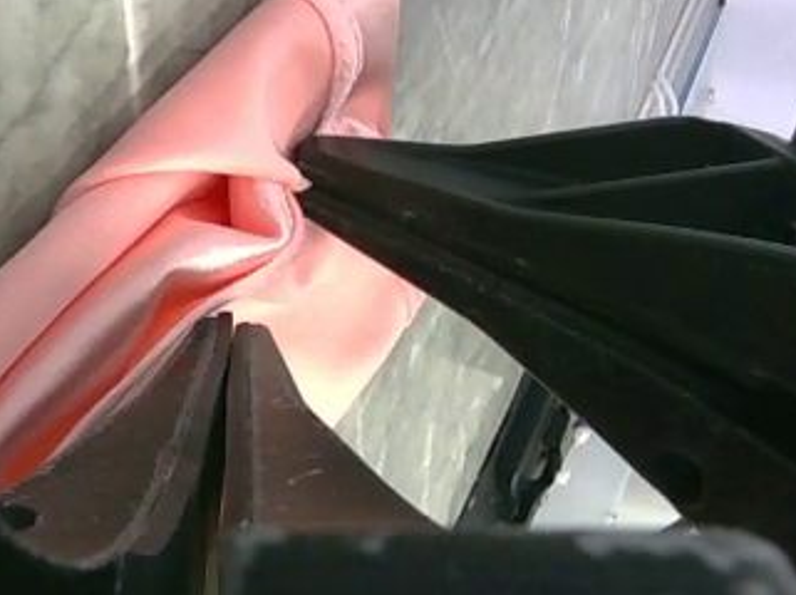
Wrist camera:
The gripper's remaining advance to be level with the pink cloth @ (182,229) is 7 mm.
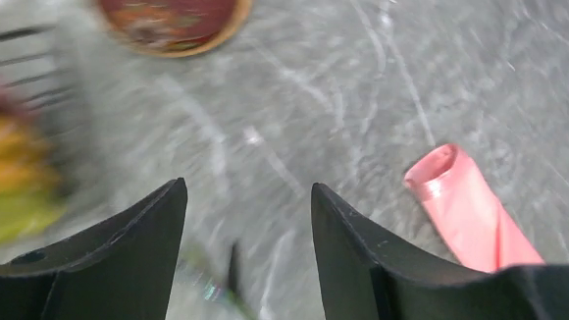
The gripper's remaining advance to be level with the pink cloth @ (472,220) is 130 mm.
